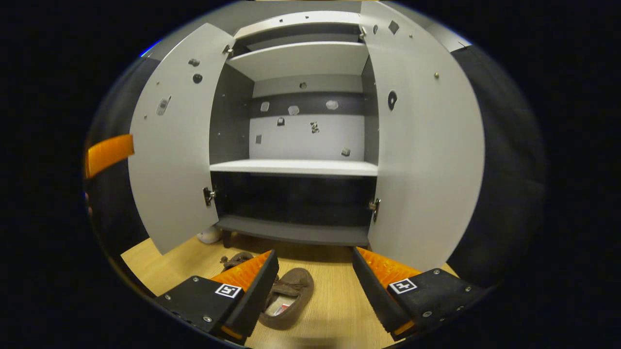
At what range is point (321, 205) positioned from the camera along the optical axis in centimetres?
59.4

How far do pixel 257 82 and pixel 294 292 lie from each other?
91.3 cm

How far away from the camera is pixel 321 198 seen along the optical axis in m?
0.630

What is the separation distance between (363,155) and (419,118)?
0.482 m

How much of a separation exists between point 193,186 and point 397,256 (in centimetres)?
49.9

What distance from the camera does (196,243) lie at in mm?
418

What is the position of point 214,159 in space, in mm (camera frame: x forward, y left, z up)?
(432, 318, 69)

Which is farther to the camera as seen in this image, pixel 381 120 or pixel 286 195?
pixel 286 195

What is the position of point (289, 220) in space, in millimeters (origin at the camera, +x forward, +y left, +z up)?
(459, 67, -149)

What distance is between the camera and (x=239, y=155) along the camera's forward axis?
1.934 feet

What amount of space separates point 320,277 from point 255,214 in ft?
1.021

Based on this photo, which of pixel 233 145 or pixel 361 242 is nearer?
pixel 361 242

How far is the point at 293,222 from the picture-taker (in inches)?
17.84

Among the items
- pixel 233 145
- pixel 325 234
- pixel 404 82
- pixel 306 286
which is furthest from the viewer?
pixel 233 145

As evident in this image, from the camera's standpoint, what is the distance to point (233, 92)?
1.486 ft

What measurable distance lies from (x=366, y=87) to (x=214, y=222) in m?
0.758

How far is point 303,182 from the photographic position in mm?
619

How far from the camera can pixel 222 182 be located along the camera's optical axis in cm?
46.6

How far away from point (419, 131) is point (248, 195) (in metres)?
0.662

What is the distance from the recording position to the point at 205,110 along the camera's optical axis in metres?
0.341

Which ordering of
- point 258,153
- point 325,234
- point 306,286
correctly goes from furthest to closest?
1. point 258,153
2. point 325,234
3. point 306,286

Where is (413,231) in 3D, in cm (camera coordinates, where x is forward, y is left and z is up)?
(17.1, -14.4, -8.6)

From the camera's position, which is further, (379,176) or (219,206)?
(219,206)
